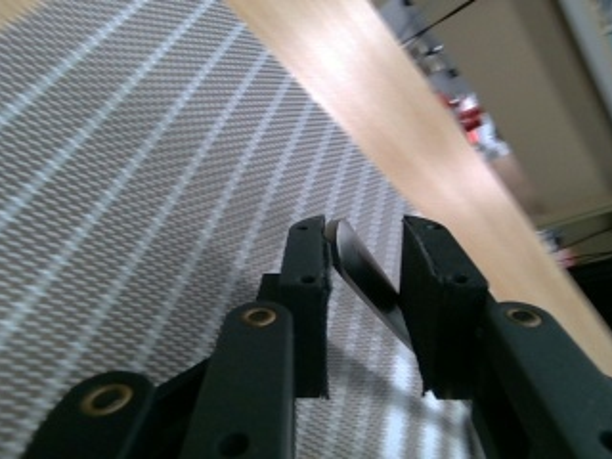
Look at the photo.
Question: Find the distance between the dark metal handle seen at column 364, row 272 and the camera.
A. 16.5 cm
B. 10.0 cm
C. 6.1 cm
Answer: B

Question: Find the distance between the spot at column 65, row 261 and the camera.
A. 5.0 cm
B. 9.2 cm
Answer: B

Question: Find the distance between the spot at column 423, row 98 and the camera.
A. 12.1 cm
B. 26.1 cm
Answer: B

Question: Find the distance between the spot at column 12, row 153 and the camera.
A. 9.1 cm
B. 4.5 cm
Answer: A

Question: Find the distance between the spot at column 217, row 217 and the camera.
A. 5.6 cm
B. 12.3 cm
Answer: B

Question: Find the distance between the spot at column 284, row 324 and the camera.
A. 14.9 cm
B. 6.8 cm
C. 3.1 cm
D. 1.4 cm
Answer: B

